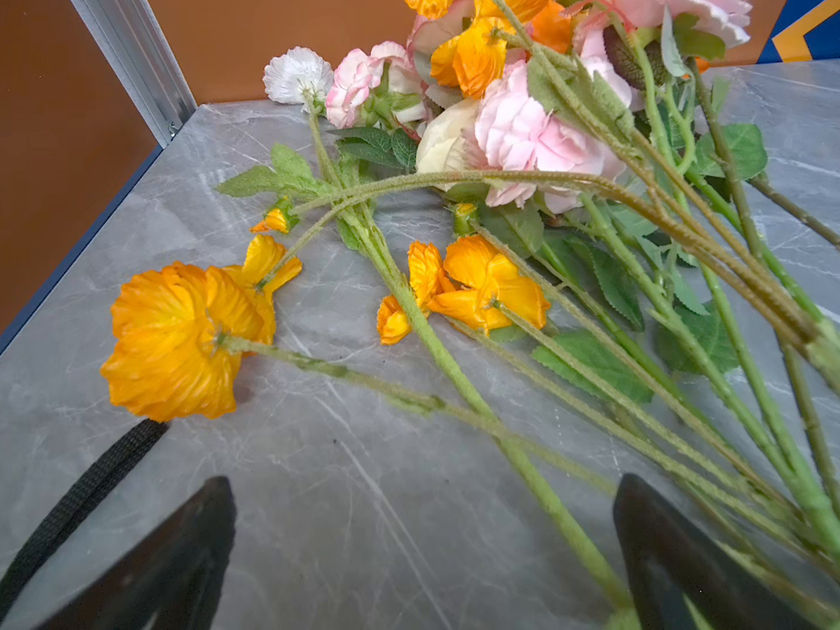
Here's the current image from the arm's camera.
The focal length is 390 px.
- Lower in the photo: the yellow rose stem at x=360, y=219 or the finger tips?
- The finger tips are lower in the photo.
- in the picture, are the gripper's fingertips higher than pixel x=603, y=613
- Yes.
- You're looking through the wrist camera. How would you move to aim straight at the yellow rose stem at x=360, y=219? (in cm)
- Translate 3.5cm left and 1.3cm up.
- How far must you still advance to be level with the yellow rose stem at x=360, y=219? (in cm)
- That'd be 15.4cm.
